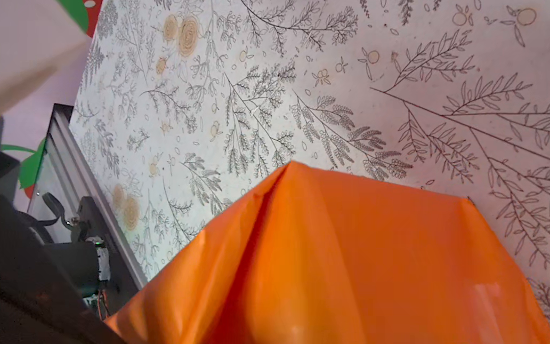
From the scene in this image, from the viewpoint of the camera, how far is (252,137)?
1.013 ft

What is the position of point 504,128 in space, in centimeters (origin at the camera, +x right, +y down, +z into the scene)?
(11.8, -2.1, 16.6)

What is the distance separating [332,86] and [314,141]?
1.54 inches

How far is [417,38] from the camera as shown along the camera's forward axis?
204 mm

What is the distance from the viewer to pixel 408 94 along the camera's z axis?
20.6 cm

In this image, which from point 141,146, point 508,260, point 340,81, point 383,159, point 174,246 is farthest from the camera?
point 141,146

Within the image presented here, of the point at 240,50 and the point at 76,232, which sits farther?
the point at 76,232

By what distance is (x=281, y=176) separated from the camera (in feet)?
0.340

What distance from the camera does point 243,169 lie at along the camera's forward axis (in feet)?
1.034

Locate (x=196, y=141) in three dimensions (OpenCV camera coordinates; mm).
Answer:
(-73, -28, 370)

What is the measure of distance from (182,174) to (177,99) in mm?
75

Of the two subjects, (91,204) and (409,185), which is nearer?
(409,185)

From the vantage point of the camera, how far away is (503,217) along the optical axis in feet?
0.539

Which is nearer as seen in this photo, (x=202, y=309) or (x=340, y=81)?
(x=202, y=309)

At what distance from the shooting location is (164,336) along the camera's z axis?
4.31 inches

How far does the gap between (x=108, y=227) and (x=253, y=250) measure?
17.78 inches

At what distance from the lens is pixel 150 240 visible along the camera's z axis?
1.394ft

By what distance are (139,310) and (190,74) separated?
0.299m

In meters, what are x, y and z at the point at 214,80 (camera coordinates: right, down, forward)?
(-0.054, -0.081, 0.353)

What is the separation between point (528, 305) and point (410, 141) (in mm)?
100

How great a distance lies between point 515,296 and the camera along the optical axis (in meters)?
0.140

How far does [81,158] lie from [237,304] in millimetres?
558

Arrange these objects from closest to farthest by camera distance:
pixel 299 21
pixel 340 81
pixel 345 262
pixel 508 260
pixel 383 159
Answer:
1. pixel 345 262
2. pixel 508 260
3. pixel 383 159
4. pixel 340 81
5. pixel 299 21
